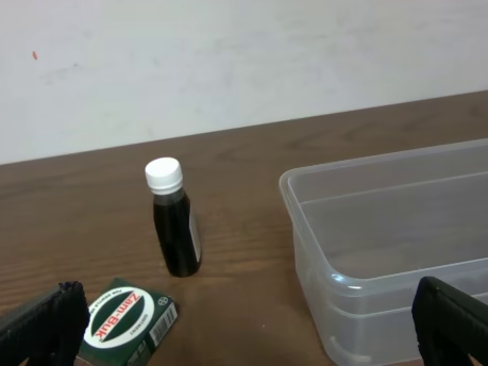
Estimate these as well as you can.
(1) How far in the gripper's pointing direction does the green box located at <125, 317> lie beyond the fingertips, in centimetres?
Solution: 12.8 centimetres.
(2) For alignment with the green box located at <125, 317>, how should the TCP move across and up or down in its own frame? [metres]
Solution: Left by 0.093 metres, down by 0.153 metres.
